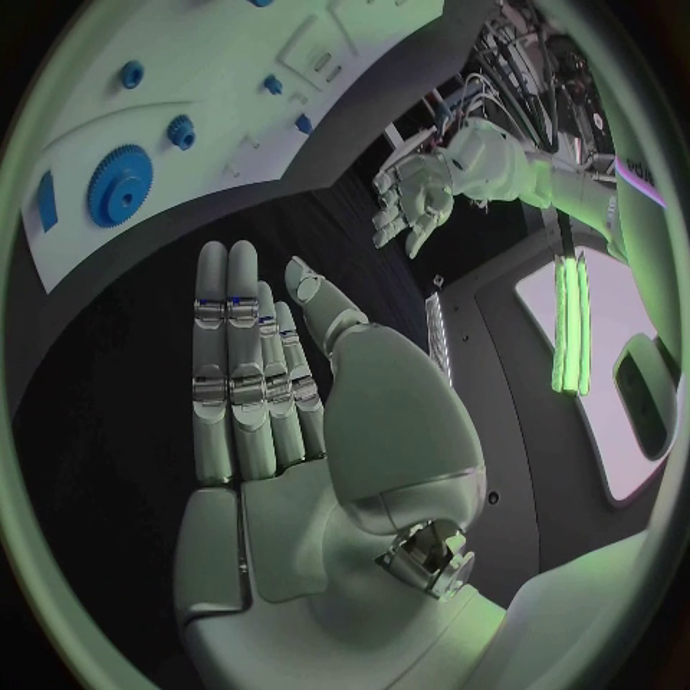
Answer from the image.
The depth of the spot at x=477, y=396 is 144.5 cm.
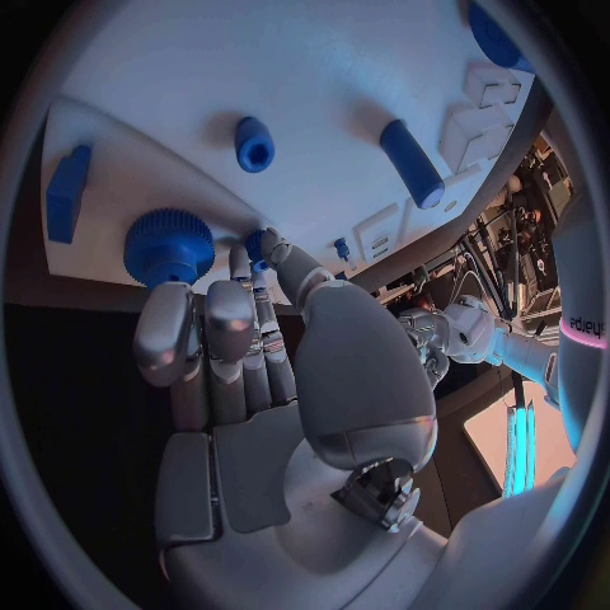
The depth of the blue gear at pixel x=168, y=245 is 7.8 cm.
